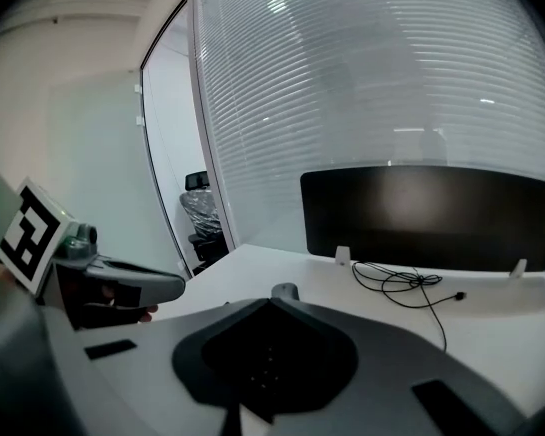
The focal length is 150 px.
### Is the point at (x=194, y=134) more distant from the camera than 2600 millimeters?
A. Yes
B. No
B

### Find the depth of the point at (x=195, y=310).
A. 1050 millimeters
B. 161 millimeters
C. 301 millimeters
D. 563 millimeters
C

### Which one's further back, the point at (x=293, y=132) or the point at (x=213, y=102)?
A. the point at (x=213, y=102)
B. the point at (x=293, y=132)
A

